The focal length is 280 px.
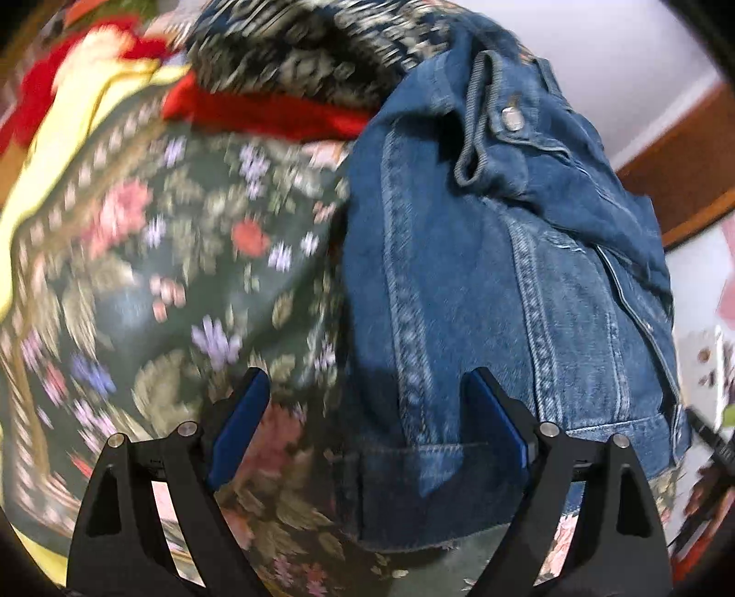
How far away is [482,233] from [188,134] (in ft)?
0.72

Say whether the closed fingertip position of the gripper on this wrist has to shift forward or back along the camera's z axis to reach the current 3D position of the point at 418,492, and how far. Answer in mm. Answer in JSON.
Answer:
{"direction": "back", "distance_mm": 45}

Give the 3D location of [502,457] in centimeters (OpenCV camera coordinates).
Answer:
(4.3, 5.1, 7.2)

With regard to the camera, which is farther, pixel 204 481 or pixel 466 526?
pixel 466 526

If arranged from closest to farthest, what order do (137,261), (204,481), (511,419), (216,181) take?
(204,481), (511,419), (137,261), (216,181)

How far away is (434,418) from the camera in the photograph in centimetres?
9.7

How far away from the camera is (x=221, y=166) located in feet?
0.50

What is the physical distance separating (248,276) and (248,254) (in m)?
0.01

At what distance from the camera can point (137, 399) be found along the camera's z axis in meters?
0.09

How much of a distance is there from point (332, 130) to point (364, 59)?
67mm

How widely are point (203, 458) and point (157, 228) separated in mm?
121

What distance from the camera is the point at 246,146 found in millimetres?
175

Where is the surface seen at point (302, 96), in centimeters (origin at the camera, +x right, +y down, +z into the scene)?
(-4.8, -14.7, 16.5)

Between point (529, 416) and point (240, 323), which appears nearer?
point (529, 416)

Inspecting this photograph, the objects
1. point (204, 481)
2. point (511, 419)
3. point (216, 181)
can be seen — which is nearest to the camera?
point (204, 481)

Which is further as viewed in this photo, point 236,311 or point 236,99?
point 236,99

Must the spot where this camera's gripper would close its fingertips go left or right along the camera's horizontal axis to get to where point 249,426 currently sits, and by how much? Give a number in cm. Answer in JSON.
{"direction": "left", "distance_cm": 4.1}

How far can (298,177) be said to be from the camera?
18.4 centimetres

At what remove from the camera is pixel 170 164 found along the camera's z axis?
0.14m

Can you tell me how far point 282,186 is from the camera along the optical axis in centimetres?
17.7

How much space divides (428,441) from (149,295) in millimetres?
139

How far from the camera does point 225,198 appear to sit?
147 mm

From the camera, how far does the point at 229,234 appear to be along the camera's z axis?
0.465ft

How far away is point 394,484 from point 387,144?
16.0 centimetres

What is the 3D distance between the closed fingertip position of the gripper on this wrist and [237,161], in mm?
159

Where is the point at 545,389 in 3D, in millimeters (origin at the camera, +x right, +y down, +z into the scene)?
(77, 40, 101)

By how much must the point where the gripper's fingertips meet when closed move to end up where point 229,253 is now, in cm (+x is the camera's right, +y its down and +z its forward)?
(-7.5, -5.8, 0.8)
